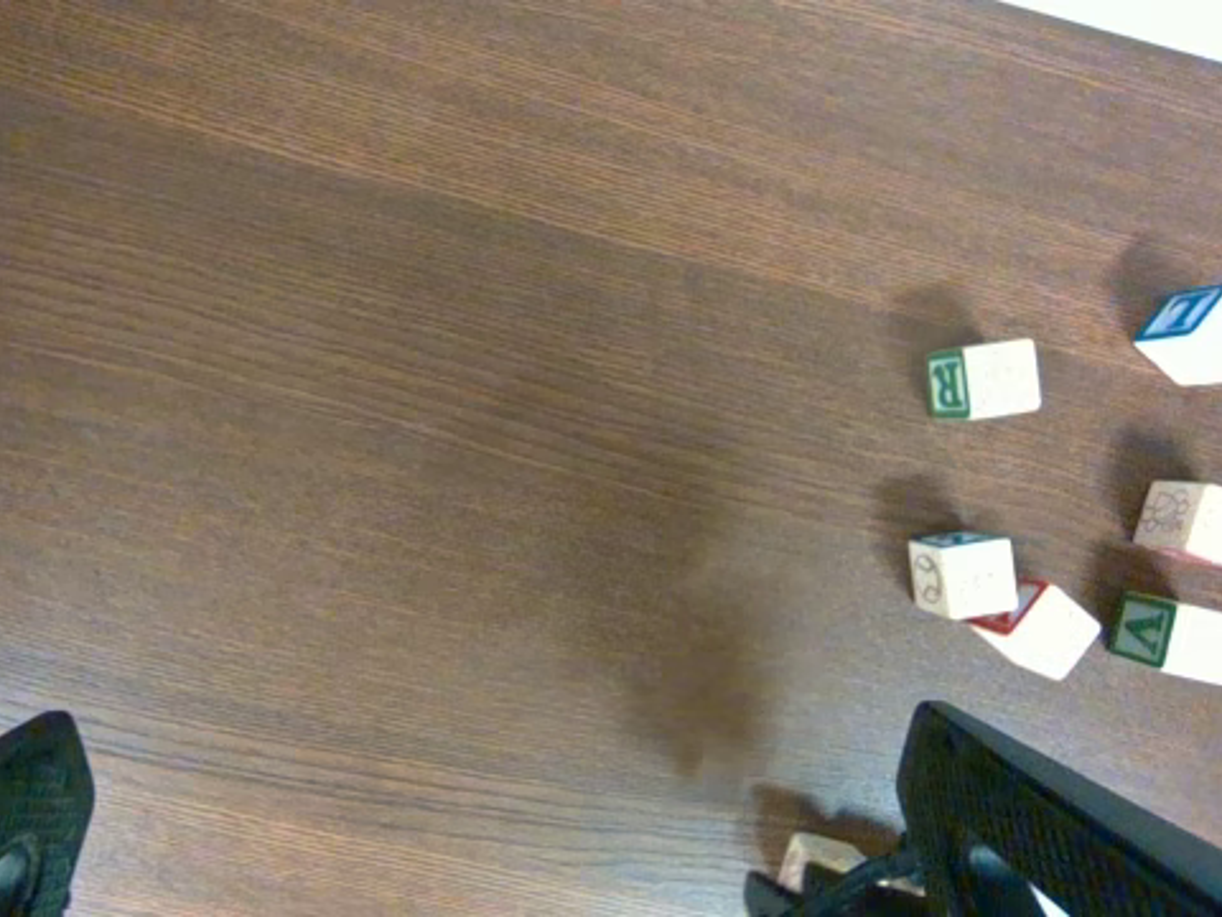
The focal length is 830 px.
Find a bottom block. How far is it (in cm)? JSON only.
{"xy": [1179, 638], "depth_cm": 34.9}
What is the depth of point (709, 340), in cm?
36.7
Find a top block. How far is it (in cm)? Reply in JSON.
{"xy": [1207, 334], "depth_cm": 34.5}
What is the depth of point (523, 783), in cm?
36.5
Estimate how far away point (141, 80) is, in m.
0.350
